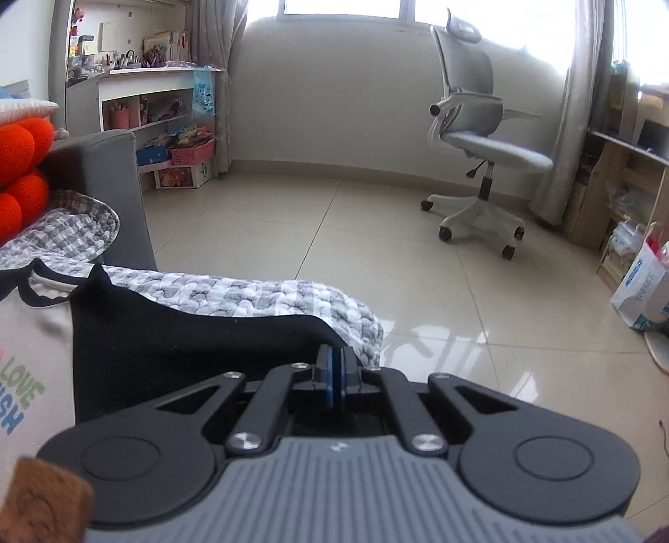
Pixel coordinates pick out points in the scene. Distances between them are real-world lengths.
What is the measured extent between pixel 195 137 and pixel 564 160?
221.6 centimetres

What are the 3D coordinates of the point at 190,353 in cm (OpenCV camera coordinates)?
(-9.7, 5.1, 18.7)

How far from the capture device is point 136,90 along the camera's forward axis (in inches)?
37.54

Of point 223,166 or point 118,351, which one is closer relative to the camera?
point 118,351

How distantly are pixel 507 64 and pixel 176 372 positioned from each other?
210.6 centimetres

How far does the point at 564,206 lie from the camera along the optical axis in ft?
4.941

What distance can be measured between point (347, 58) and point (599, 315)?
188.4cm

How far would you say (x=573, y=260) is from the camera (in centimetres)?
131.0

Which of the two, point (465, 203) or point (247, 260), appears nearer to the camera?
point (247, 260)

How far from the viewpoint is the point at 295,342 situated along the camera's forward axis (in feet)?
0.549

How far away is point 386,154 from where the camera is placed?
1.818 meters

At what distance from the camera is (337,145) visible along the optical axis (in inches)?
72.21

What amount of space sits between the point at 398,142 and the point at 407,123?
0.134 metres

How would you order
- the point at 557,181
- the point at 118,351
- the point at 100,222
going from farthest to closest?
the point at 557,181 → the point at 100,222 → the point at 118,351

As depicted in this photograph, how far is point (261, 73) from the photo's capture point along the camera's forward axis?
5.304ft

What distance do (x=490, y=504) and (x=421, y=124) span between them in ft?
6.464

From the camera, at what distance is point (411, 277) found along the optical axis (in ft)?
3.555

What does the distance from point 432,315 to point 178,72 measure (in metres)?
1.579

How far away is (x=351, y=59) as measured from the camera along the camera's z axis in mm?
1526

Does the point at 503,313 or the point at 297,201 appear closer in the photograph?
the point at 503,313

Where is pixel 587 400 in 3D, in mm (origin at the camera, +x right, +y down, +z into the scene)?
(728, 357, 627)

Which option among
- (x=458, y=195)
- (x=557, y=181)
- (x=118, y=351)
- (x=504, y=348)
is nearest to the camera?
(x=118, y=351)

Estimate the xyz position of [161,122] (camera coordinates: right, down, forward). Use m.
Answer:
(-0.997, -0.886, 1.411)
